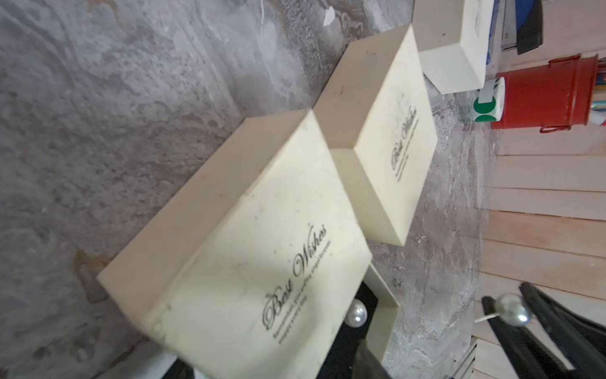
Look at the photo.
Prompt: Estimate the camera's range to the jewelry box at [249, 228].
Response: 7 centimetres

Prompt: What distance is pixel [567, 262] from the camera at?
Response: 60 centimetres

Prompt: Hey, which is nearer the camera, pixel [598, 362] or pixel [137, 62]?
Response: Pixel [137, 62]

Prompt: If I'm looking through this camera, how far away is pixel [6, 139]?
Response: 6 centimetres

